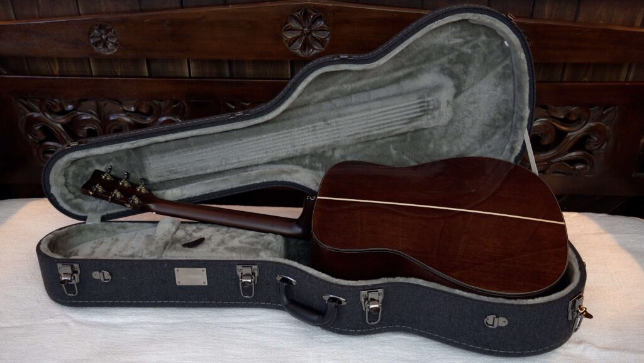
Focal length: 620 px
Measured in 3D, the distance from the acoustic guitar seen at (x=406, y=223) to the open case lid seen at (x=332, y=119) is 0.3 m.
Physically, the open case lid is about 1.1 m in length.
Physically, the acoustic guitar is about 1.0 m in length.
